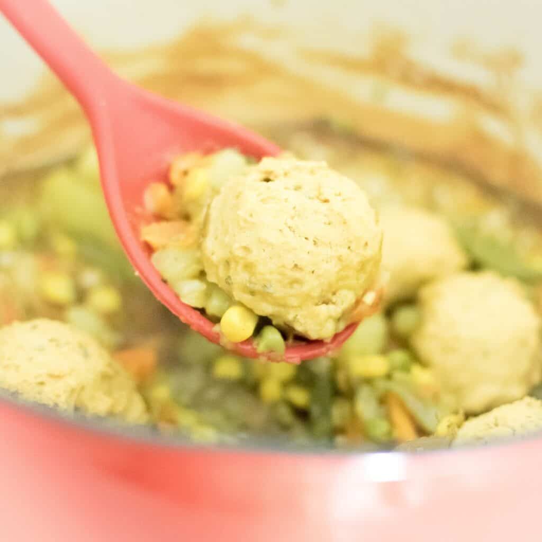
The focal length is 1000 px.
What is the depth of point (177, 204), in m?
0.24
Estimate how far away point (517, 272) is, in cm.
29.2
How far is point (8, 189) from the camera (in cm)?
29.6
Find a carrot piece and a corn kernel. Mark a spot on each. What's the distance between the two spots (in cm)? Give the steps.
Carrot piece: pixel (168, 234), depth ≈ 23.9 cm
Corn kernel: pixel (368, 366), depth ≈ 26.5 cm
Gap in the image plane ≈ 6.1 cm
Depth gap = 26.5 − 23.9 = 2.6 cm
Total distance = √(gap in the image plane² + depth gap²) = √(6.1² + 2.6²) = 6.6 cm
